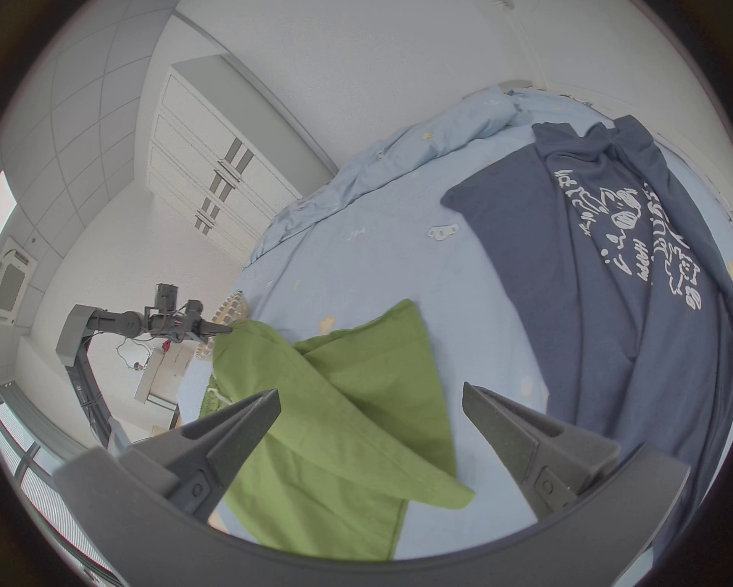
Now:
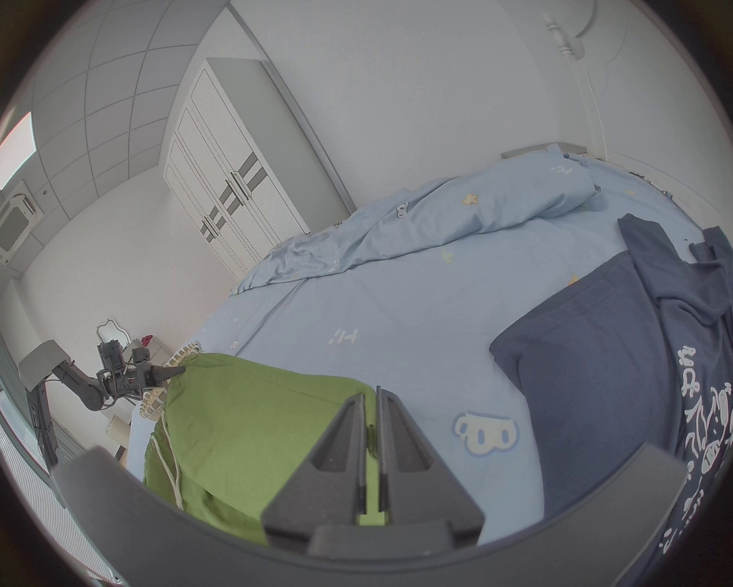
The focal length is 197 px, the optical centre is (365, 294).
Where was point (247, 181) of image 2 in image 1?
[235, 165]
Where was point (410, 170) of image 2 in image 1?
[382, 126]
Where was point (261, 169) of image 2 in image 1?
[247, 151]
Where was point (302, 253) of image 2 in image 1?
[307, 206]
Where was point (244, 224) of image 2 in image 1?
[239, 206]
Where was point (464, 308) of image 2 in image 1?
[426, 193]
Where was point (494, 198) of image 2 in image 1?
[443, 131]
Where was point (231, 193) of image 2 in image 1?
[221, 180]
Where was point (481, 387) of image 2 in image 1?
[438, 217]
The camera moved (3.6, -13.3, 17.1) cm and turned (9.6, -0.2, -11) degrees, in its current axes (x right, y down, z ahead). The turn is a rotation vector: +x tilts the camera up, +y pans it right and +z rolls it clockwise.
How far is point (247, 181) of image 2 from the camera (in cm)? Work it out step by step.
Match in image 1: (235, 165)
Lens distortion: too large to triangulate
Depth by eye ~ 112.4 cm
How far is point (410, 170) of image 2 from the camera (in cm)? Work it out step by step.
Match in image 1: (382, 126)
Lens distortion: too large to triangulate
Depth by eye ~ 119.6 cm
